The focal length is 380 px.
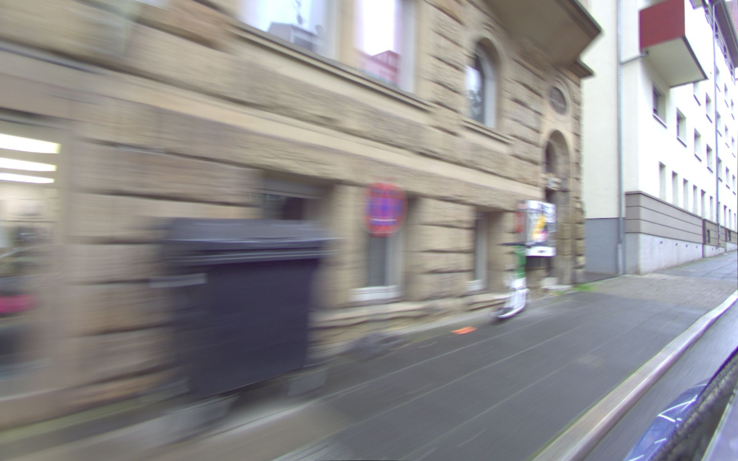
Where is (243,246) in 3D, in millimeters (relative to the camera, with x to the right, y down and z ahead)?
(-830, 137, 2617)

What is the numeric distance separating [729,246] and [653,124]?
64.8 feet

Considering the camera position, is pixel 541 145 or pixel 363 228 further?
pixel 541 145

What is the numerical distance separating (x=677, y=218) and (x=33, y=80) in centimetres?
1956

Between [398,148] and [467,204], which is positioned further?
[467,204]

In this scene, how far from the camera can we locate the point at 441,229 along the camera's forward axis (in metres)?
5.78

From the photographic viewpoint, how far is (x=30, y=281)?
273 cm

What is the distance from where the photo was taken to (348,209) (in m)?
4.64

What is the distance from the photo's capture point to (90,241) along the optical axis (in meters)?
2.99

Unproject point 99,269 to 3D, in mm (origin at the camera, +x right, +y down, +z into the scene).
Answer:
(-2075, 327, 2994)

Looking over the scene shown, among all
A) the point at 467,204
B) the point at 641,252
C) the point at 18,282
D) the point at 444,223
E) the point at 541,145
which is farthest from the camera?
the point at 641,252

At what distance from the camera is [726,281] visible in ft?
35.3

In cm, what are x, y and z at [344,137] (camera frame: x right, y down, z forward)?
(-24, -105, 468)

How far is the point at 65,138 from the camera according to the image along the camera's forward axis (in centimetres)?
287

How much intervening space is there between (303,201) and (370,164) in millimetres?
1128

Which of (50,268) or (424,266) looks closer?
(50,268)

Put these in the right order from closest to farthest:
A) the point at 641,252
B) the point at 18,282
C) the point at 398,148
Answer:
1. the point at 18,282
2. the point at 398,148
3. the point at 641,252

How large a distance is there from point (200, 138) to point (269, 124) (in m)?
0.77

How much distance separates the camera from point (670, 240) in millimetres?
14767

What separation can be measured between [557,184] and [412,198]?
5272 millimetres

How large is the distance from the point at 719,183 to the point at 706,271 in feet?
46.9

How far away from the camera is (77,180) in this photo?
9.52 feet

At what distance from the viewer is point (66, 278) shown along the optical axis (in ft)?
9.34
